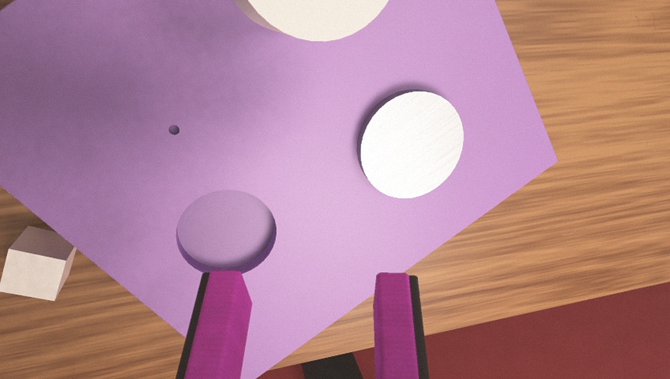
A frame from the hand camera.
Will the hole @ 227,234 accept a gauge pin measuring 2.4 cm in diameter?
Yes

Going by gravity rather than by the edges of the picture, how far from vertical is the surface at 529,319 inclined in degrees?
0 deg

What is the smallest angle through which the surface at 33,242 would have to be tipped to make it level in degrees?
90 deg

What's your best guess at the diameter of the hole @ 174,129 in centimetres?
0.4 cm

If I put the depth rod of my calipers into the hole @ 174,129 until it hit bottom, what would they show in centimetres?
0.3 cm

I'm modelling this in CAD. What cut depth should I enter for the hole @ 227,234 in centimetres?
0.8 cm

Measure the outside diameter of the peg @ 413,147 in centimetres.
5.2 cm

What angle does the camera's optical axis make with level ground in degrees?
63 deg

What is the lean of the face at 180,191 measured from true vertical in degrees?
90 deg

